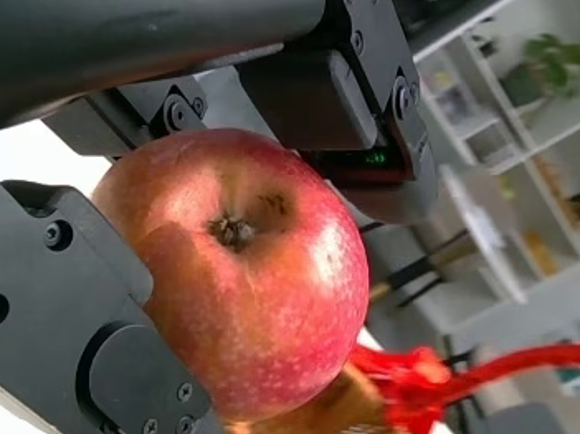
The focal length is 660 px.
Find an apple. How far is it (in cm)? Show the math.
Pixel: (247, 241)
Endpoints: (182, 132), (314, 395)
Size in the image = √((314 − 182)² + (395 − 132)²) = 294 px
Real size ≈ 6.5 cm
Depth = focal length × real size / size in the image = 660 × 6.5 / 294 = 14.6 cm
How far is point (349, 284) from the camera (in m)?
0.140
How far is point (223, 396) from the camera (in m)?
0.128
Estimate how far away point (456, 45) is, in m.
3.582
